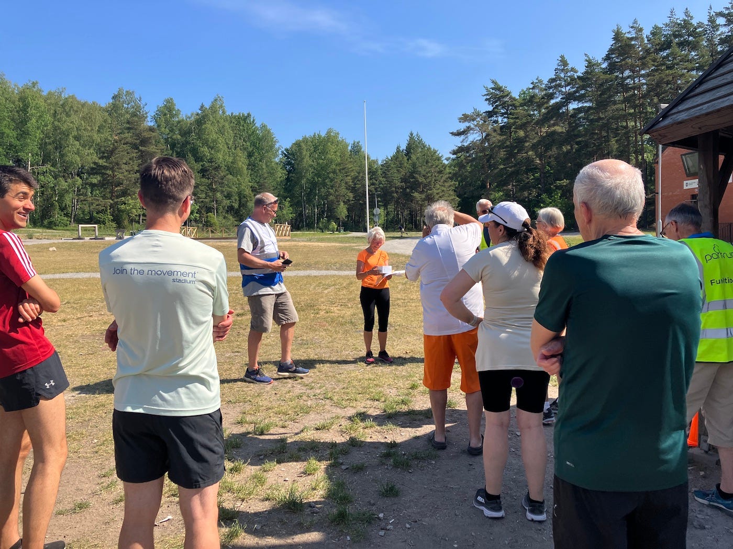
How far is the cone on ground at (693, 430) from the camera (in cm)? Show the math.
Edges: (697, 412), (697, 447)
True size ≈ 28.1 cm
Apparent size = 447 − 412 = 35 px
Focal length ≈ 480 px
Depth = focal length × true size / apparent size = 480 × 28.1 / 35 = 385.4 cm
